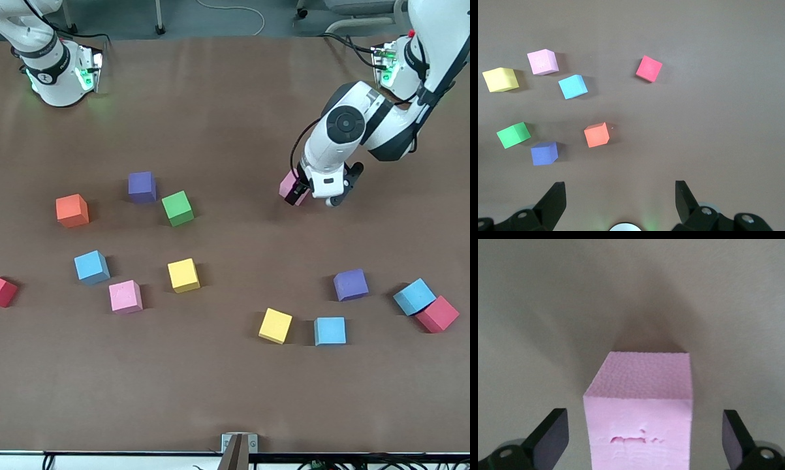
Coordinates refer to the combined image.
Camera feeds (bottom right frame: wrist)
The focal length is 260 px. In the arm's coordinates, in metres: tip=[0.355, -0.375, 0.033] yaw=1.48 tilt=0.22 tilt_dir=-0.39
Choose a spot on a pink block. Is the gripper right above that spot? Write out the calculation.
Pink block: at (640, 417)
Spot straight below the gripper: (645, 424)
Gap right in the picture ≈ 0.000 m
Gap up in the picture ≈ 0.018 m
Picture right, in the arm's axes = (cos(yaw), sin(yaw)) = (cos(1.48), sin(1.48)) = (0.091, 0.996)
Picture up, in the arm's axes = (-sin(yaw), cos(yaw)) = (-0.996, 0.091)
Move = gap right × picture right + gap up × picture up = 0.000 × (0.091, 0.996) + 0.018 × (-0.996, 0.091) = (-0.018, 0.002) m
New position = tip + move = (0.355, -0.375) + (-0.018, 0.002) = (0.337, -0.373) m
Length of the move = √((-0.018)² + 0.002²) = 0.018 m
Lined up (within 0.02 m)? 0.018 < 0.02, so yes
